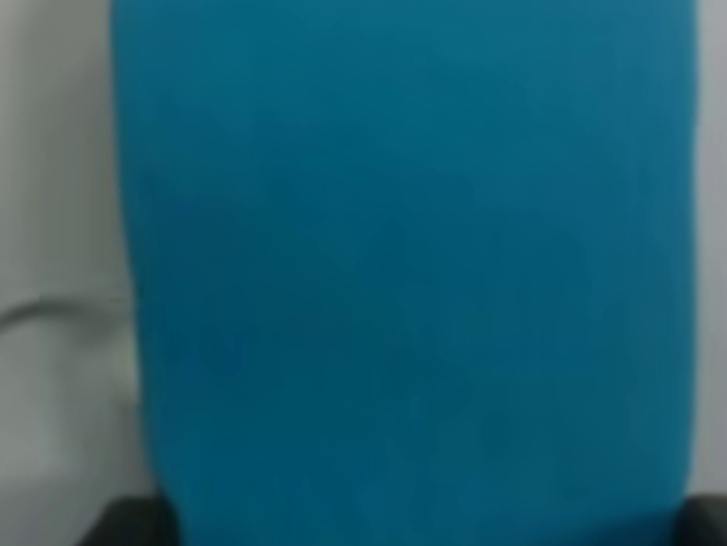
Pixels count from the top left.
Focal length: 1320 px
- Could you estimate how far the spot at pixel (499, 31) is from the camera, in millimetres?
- Close to 110 millimetres.
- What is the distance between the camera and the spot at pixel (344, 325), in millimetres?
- The spot at pixel (344, 325) sits about 110 millimetres away.
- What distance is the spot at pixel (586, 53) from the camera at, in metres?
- The camera is 0.110 metres from the spot at pixel (586, 53).
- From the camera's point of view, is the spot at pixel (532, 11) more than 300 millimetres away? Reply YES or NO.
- NO
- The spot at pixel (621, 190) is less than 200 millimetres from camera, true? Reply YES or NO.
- YES
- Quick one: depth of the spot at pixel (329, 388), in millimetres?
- Roughly 110 millimetres.
